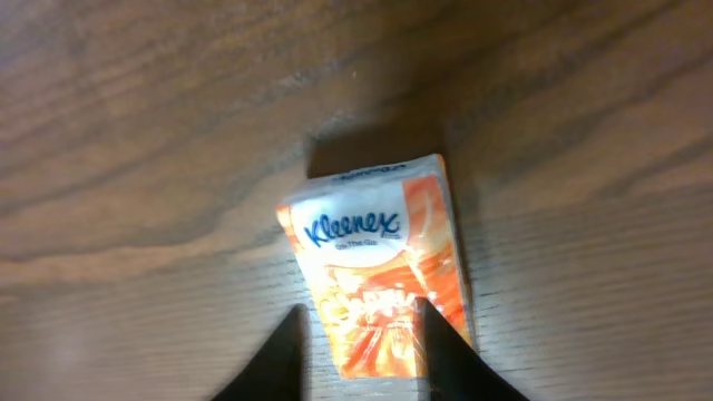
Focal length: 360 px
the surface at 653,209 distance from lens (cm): 11.8
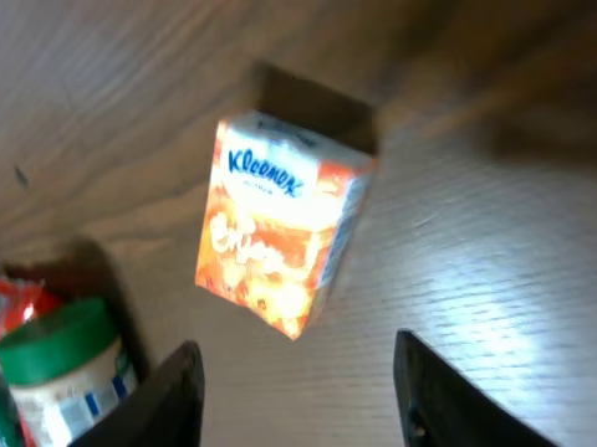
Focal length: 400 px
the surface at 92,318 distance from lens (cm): 24.4
